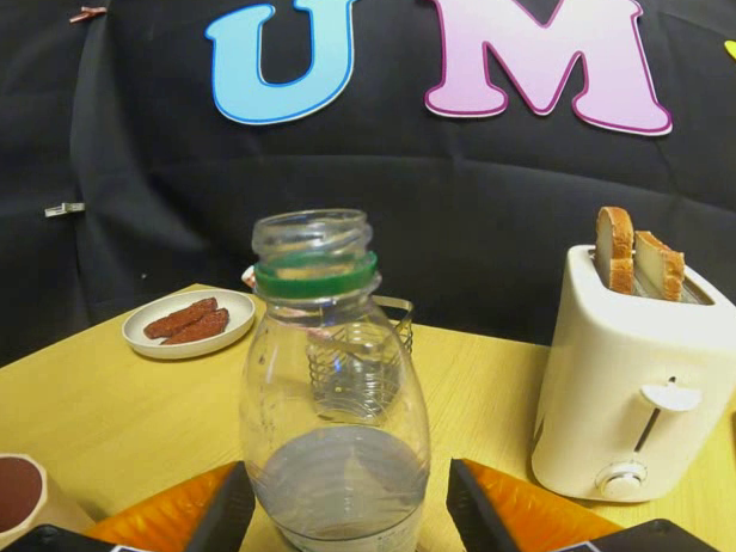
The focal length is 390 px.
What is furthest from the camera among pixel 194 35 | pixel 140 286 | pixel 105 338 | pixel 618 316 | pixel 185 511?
pixel 140 286

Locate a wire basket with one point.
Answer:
[392,327]

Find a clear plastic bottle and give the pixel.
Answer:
(336,417)

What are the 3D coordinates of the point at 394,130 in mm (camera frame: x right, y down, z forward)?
(40, -246, 540)

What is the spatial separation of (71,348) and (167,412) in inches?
13.05

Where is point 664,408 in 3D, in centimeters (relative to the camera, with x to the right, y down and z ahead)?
(16.2, 7.5, 15.5)

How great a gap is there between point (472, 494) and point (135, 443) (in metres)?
0.35

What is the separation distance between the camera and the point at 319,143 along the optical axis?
0.60 metres

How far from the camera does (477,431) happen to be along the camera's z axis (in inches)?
11.64

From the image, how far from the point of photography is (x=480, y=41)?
0.45 m

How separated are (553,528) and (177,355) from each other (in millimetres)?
501

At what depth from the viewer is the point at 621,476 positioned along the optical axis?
0.594 feet

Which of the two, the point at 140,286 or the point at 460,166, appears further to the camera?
the point at 140,286

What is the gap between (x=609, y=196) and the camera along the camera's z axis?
0.44 meters

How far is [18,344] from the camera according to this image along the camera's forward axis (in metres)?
0.72

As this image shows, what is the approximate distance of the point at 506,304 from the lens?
54.7 centimetres

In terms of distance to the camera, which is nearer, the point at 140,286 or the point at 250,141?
the point at 250,141

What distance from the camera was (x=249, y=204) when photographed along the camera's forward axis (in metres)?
0.69

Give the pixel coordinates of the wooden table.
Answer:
[117, 417]

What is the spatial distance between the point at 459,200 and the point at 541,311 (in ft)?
0.71

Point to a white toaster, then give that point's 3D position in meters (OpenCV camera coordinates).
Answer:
(637, 393), at (0.152, 0.070, 0.172)
